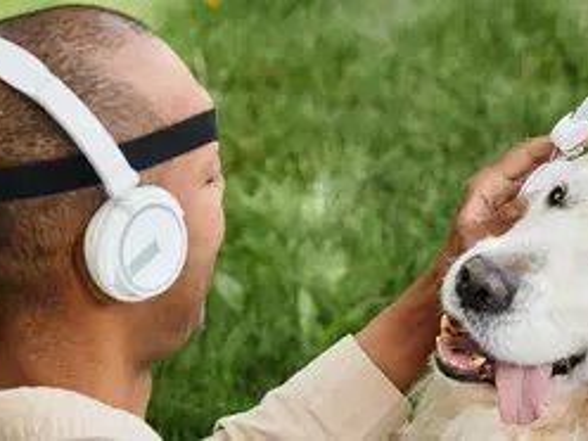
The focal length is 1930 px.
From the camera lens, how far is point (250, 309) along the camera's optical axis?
4817mm

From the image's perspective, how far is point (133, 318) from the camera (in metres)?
2.68

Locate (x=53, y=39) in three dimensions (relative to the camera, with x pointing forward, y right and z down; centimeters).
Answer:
(252, -31, -24)

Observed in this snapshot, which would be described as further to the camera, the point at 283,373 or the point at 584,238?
the point at 283,373

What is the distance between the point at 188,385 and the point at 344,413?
135 cm

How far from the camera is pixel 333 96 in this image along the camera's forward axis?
596 cm

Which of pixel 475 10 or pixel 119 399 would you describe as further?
pixel 475 10

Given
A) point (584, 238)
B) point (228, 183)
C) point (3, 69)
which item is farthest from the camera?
point (228, 183)

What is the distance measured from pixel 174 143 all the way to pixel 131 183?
0.45ft

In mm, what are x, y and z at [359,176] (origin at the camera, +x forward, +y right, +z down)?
(5462, 184, -124)

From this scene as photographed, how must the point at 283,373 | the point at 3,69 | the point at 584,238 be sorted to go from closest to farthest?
the point at 3,69 → the point at 584,238 → the point at 283,373

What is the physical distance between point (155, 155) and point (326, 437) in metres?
0.87

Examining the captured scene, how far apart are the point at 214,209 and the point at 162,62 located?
0.24 m

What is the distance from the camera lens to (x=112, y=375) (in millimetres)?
2696

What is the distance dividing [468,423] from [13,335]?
3.05ft

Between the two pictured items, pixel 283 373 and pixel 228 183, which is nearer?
pixel 283 373

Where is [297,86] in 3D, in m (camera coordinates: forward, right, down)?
(6.06, 0.01, -0.42)

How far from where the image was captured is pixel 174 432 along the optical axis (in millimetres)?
4463

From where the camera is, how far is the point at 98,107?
2500 millimetres

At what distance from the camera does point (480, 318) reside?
9.33 ft

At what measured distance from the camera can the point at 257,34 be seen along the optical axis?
6396 millimetres

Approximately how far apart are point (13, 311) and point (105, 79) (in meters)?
0.34

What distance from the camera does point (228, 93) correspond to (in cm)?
607
